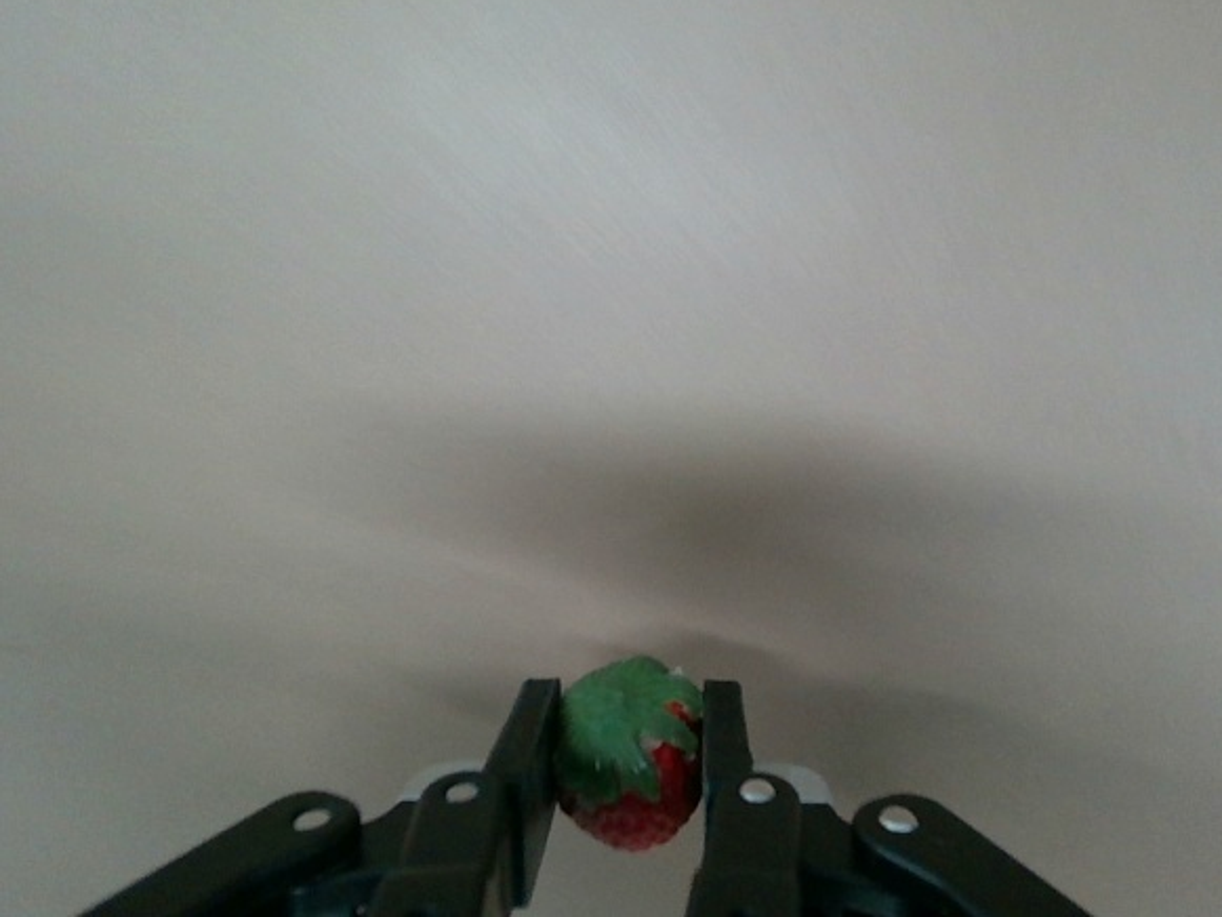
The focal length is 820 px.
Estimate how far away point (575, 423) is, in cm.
19.3
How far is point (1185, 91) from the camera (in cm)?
18.1
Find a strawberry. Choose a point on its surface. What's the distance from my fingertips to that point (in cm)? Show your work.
Where the fingertips would meet: pixel (628, 729), depth ≈ 16.4 cm
Strawberry: pixel (627, 758), depth ≈ 13.7 cm
Ahead = object depth - fingertip depth = 13.7 - 16.4 = -2.7 cm
Right of the fingertips ≈ 0.2 cm
Down from the fingertips ≈ -0.5 cm
Distance = √(ahead² + right² + down²) = √((-2.7)² + 0.2² + (-0.5)²) = 2.8 cm
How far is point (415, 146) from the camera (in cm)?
18.6
